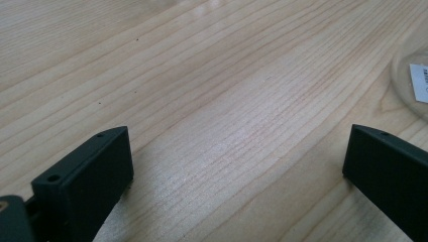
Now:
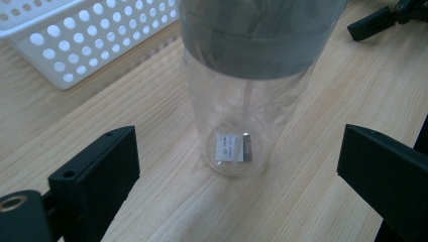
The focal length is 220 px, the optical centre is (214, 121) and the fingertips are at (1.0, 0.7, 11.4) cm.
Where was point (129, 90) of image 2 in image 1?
out of view
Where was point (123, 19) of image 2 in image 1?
out of view
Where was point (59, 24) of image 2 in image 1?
out of view
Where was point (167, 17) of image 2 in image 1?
out of view
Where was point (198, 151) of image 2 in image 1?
[381, 85]
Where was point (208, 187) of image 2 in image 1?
[409, 140]
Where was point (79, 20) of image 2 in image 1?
out of view
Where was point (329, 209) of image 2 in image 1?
out of view
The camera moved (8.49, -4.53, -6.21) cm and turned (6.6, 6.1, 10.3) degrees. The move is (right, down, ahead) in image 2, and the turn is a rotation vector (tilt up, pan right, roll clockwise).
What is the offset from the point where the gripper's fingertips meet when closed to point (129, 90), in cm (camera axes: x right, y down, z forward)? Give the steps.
Same point in image 1: out of view, so can't triangulate
Depth by eye ≈ 22.3 cm
Right of the camera = (x - centre x) * depth / focal length = (129 - 214) * 22.3 / 220 = -8.6 cm
Down from the camera = (y - centre y) * depth / focal length = (90 - 121) * 22.3 / 220 = -3.1 cm
From the fingertips = (right, down, depth) - fingertips = (-8.6, -3.1, 22.3) - (1.0, 0.7, 11.4) = (-9.6, -3.8, 10.9) cm
Between the fingers? no
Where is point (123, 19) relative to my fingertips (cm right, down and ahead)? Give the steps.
Same point in image 1: out of view, so can't triangulate
Depth by eye ≈ 22.2 cm
Right of the camera = (x - centre x) * depth / focal length = (123 - 214) * 22.2 / 220 = -9.2 cm
Down from the camera = (y - centre y) * depth / focal length = (19 - 121) * 22.2 / 220 = -10.3 cm
From the fingertips = (right, down, depth) - fingertips = (-9.2, -10.3, 22.2) - (1.0, 0.7, 11.4) = (-10.2, -11.0, 10.8) cm
Between the fingers? no
